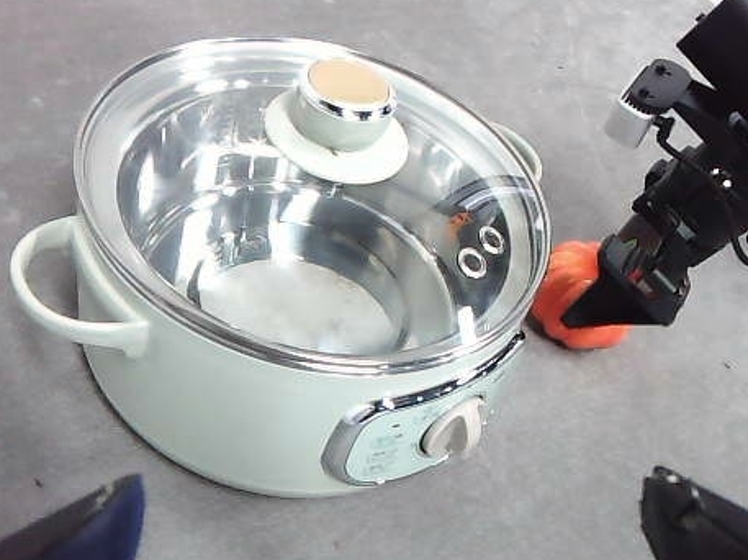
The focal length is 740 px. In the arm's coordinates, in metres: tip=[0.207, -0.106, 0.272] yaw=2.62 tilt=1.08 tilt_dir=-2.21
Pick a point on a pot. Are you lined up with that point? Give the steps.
Pot: pixel (306, 241)
Where the gripper would land if lowered straight down: below the image
Error right in the image ≈ -0.011 m
Error up in the image ≈ 0.321 m
Image right, in the arm's axes = (cos(yaw), sin(yaw)) = (cos(2.62), sin(2.62)) = (-0.867, 0.498)
Image up, in the arm's axes = (-sin(yaw), cos(yaw)) = (-0.498, -0.867)
Move = error right * image right + error up * image up = -0.011 * (-0.867, 0.498) + 0.321 * (-0.498, -0.867) = (-0.150, -0.284) m
Target = tip + move = (0.207, -0.106) + (-0.150, -0.284) = (0.057, -0.390) m
Length of the move = sqrt((-0.150)^2 + (-0.284)^2) = 0.321 m
Lined up (within 0.02 m)? 0.321 >= 0.02, so no
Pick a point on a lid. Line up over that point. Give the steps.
Lid: pixel (313, 208)
Where the gripper would land if lowered straight down: below the image
Error right in the image ≈ -0.010 m
Error up in the image ≈ 0.326 m
Image right, in the arm's axes = (cos(yaw), sin(yaw)) = (cos(2.62), sin(2.62)) = (-0.867, 0.498)
Image up, in the arm's axes = (-sin(yaw), cos(yaw)) = (-0.498, -0.867)
Move = error right * image right + error up * image up = -0.010 * (-0.867, 0.498) + 0.326 * (-0.498, -0.867) = (-0.154, -0.288) m
Target = tip + move = (0.207, -0.106) + (-0.154, -0.288) = (0.053, -0.394) m
Length of the move = sqrt((-0.154)^2 + (-0.288)^2) = 0.327 m
Lined up before the move (within 0.02 m)? 0.327 >= 0.02, so no
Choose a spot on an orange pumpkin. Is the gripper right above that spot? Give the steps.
Orange pumpkin: pixel (572, 274)
Where the gripper would land if lowered straight down: below the image
Error right in the image ≈ 0.173 m
Error up in the image ≈ 0.308 m
Image right, in the arm's axes = (cos(yaw), sin(yaw)) = (cos(2.62), sin(2.62)) = (-0.867, 0.498)
Image up, in the arm's axes = (-sin(yaw), cos(yaw)) = (-0.498, -0.867)
Move = error right * image right + error up * image up = 0.173 * (-0.867, 0.498) + 0.308 * (-0.498, -0.867) = (-0.303, -0.181) m
Target = tip + move = (0.207, -0.106) + (-0.303, -0.181) = (-0.096, -0.287) m
Length of the move = sqrt((-0.303)^2 + (-0.181)^2) = 0.353 m
Lined up (within 0.02 m)? 0.353 >= 0.02, so no
